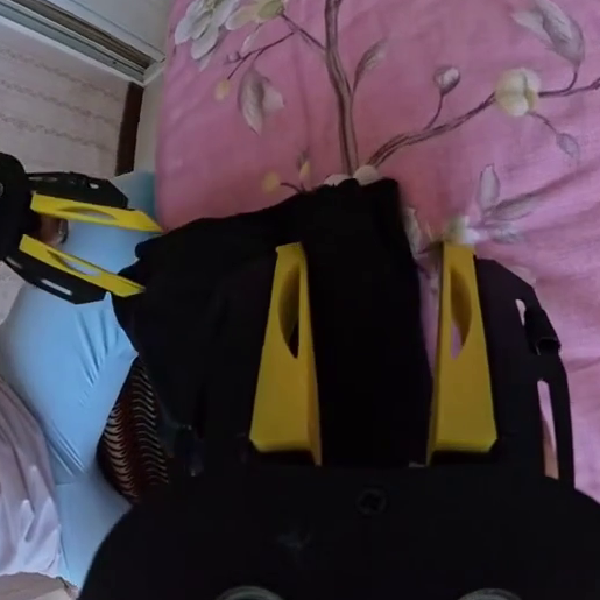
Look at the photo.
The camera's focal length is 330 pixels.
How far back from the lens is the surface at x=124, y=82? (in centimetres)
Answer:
approximately 125.0 cm
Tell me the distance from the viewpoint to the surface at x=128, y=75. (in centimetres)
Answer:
approximately 120.0 cm
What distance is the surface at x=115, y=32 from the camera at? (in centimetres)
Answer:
approximately 95.9 cm
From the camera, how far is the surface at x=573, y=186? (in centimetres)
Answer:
approximately 10.3 cm
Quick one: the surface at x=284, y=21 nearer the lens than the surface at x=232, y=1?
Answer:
yes
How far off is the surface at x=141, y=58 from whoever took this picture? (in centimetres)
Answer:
approximately 114.5 cm
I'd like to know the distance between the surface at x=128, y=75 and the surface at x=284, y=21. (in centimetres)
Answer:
approximately 152.9 cm
